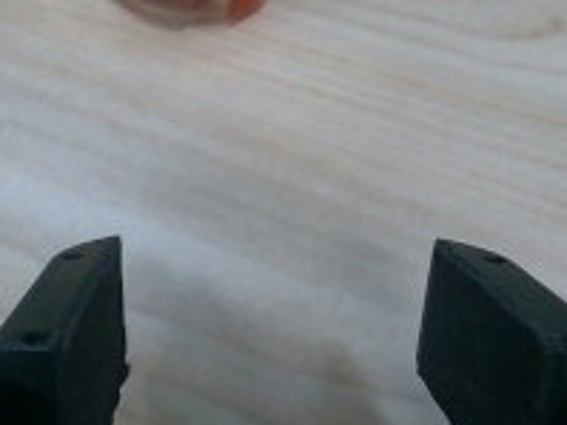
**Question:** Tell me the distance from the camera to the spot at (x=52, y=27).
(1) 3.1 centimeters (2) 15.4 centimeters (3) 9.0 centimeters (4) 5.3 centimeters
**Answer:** 2

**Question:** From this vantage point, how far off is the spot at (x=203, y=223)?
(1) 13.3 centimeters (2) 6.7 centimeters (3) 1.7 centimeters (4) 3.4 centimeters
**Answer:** 1

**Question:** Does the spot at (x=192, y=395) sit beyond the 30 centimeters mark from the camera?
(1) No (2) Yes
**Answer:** 1

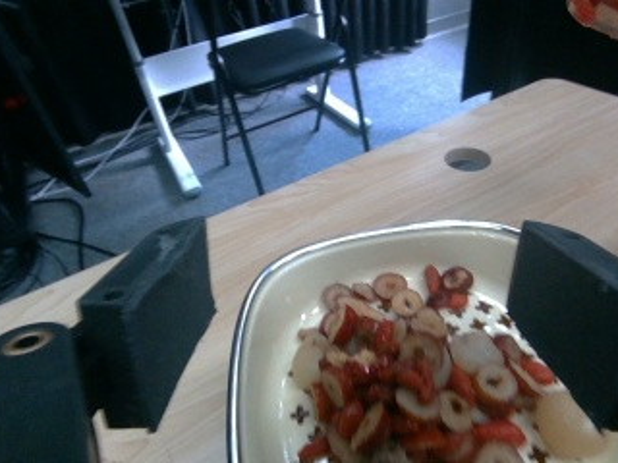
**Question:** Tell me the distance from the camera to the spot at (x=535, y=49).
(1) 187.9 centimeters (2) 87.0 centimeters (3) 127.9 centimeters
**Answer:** 3

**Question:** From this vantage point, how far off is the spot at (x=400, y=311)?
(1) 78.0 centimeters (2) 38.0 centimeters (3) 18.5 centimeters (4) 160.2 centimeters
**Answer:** 3

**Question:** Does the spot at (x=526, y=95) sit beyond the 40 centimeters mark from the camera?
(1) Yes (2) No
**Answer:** 1

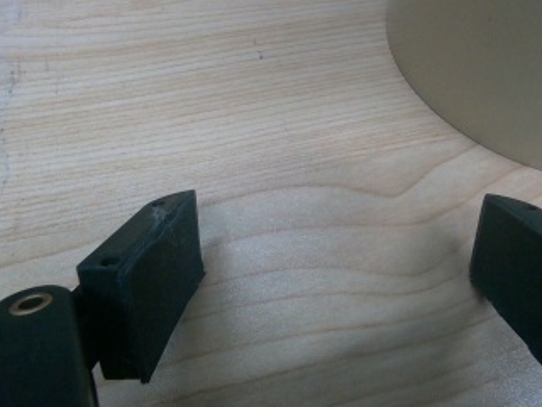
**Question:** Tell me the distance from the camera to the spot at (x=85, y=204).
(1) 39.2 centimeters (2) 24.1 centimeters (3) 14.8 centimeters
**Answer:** 3

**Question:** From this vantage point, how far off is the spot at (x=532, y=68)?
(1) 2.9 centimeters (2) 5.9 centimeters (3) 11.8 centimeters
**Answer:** 3

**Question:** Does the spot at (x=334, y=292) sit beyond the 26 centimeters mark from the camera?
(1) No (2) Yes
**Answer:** 1

